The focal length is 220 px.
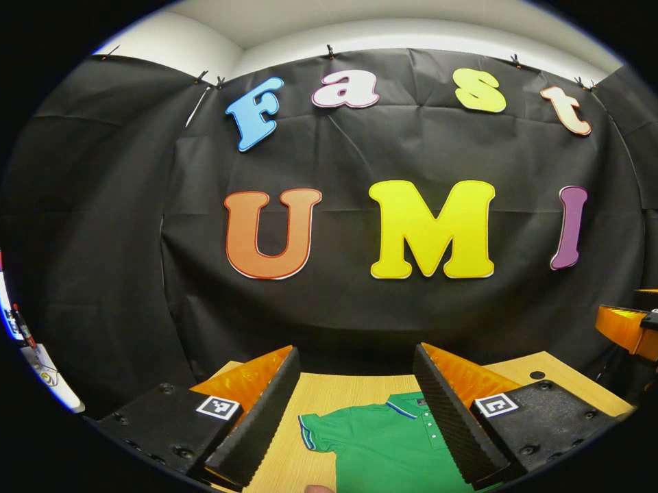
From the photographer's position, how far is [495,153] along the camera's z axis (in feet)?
1.348

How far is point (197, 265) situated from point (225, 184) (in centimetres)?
25.9

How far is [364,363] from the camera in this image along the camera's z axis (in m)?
0.493

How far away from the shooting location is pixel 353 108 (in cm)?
49.2

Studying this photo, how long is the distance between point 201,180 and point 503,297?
0.908 m

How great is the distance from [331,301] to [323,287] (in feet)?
0.141

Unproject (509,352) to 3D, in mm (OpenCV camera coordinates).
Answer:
(544, 380, 428)

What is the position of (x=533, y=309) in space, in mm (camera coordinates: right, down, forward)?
(597, 217, 410)

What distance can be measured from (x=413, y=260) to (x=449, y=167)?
0.923 feet

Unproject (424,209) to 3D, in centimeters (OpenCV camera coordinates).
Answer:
(21.9, -9.8, 46.6)

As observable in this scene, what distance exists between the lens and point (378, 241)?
1.600 ft

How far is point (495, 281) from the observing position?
0.433 m

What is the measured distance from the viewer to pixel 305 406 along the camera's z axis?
14.31 inches

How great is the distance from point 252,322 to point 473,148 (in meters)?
0.782

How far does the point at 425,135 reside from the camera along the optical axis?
1.504 ft

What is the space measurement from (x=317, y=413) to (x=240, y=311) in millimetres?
340

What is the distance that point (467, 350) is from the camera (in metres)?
0.447

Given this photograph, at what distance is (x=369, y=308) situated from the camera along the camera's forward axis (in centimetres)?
48.5
